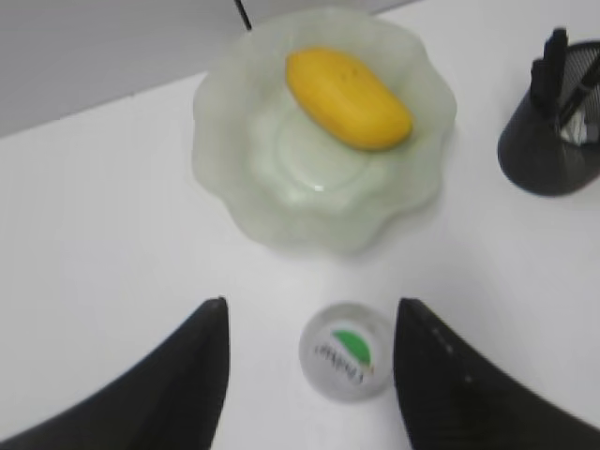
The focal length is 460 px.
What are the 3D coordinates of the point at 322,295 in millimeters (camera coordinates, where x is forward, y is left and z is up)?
(378, -18, -71)

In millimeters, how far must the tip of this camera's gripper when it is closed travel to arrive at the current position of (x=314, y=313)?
260

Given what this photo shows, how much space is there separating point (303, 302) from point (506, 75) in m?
0.261

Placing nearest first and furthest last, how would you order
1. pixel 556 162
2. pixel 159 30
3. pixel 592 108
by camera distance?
1. pixel 556 162
2. pixel 592 108
3. pixel 159 30

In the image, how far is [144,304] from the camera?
399 millimetres

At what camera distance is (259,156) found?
414mm

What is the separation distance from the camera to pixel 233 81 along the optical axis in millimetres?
393

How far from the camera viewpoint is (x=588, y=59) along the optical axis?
302 millimetres

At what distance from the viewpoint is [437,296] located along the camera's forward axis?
0.364 metres

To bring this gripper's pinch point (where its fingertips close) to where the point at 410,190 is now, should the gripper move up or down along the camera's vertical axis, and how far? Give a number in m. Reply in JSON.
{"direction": "up", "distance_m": 0.049}

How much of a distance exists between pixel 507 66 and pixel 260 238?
0.262 m

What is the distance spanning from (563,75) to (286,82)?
208 millimetres

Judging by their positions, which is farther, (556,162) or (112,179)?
(112,179)

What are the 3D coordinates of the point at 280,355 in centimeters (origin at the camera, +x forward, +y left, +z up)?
(37.1, 1.5, -11.8)

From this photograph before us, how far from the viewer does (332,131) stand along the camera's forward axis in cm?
38.7

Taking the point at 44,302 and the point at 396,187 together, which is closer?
the point at 396,187

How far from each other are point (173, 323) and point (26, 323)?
5.36 inches

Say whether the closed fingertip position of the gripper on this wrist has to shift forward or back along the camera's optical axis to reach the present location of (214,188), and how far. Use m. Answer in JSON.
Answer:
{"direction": "forward", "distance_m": 0.241}

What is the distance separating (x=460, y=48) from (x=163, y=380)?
41.3 cm

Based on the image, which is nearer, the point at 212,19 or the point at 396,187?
the point at 396,187

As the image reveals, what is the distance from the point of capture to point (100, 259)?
415 mm

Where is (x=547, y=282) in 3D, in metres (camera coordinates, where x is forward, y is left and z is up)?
(0.355, -0.189, -0.056)

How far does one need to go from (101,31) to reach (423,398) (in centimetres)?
38.0

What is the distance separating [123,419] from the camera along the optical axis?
6.8cm

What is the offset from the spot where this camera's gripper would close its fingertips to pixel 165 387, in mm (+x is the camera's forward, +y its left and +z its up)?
(-42, 25, 5)

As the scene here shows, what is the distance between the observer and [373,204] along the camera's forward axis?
0.366 meters

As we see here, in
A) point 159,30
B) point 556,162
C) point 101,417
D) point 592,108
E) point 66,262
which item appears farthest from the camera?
point 66,262
